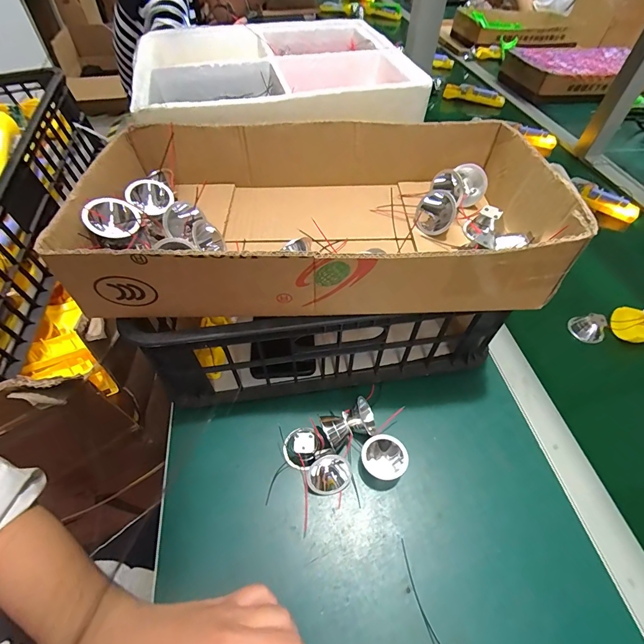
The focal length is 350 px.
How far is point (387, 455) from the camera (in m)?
0.345
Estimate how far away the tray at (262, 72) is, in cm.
54.0
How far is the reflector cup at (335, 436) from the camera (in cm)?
37.6
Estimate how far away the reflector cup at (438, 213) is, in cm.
37.6
